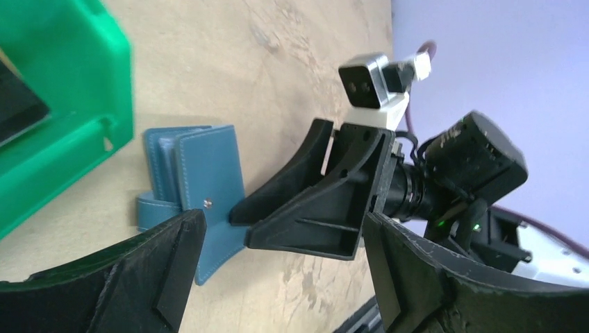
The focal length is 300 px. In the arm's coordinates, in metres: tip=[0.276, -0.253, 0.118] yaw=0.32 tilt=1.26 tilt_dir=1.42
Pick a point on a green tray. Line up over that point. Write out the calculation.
Green tray: at (64, 43)
Where the gripper would land: (161, 218)
Offset right in the picture: about -0.084 m
Offset up in the picture: about 0.068 m
Picture right, in the arm's axes = (cos(yaw), sin(yaw)) = (cos(0.32), sin(0.32)) = (0.949, 0.315)
Picture up, in the arm's axes = (-sin(yaw), cos(yaw)) = (-0.315, 0.949)
Move = offset right * picture right + offset up * picture up = -0.084 * (0.949, 0.315) + 0.068 * (-0.315, 0.949) = (-0.101, 0.038) m
Goal = tip + move = (0.276, -0.253) + (-0.101, 0.038) = (0.175, -0.215) m
Distance to move = sqrt((-0.101)^2 + 0.038^2) = 0.108 m
Lined up already (within 0.02 m)? 0.108 >= 0.02, so no
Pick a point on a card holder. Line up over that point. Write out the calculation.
Card holder: at (193, 152)
Where the gripper would land: (161, 218)
Offset right in the picture: about -0.002 m
Offset up in the picture: about 0.043 m
Picture right, in the arm's axes = (cos(yaw), sin(yaw)) = (cos(0.32), sin(0.32)) = (0.949, 0.315)
Picture up, in the arm's axes = (-sin(yaw), cos(yaw)) = (-0.315, 0.949)
Move = offset right * picture right + offset up * picture up = -0.002 * (0.949, 0.315) + 0.043 * (-0.315, 0.949) = (-0.015, 0.040) m
Goal = tip + move = (0.276, -0.253) + (-0.015, 0.040) = (0.261, -0.213) m
Distance to move = sqrt((-0.015)^2 + 0.040^2) = 0.043 m
Lined up already (within 0.02 m)? 0.043 >= 0.02, so no
